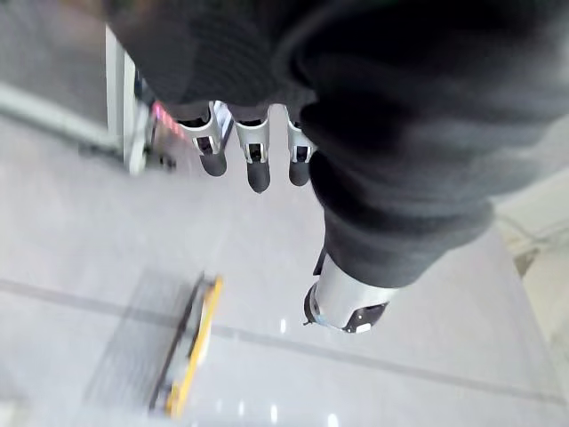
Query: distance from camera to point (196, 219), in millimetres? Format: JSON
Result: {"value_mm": 721}
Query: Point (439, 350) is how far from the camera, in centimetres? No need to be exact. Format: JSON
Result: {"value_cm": 89}
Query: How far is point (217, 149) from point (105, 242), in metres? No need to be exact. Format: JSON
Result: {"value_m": 0.53}
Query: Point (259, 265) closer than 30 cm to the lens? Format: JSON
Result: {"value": false}
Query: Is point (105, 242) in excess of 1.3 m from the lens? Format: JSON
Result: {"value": false}
